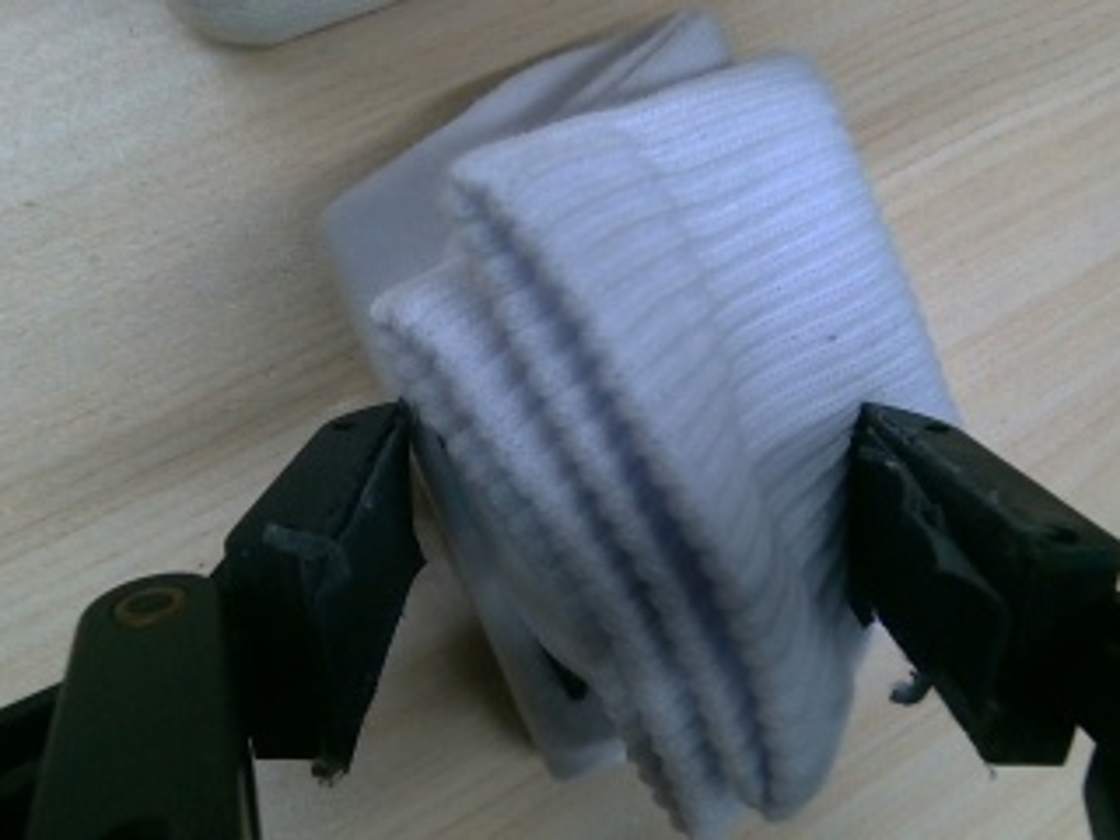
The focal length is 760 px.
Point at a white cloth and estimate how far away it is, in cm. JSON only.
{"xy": [642, 309], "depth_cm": 8.0}
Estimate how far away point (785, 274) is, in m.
0.090
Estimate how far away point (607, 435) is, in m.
0.080
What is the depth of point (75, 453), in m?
0.103
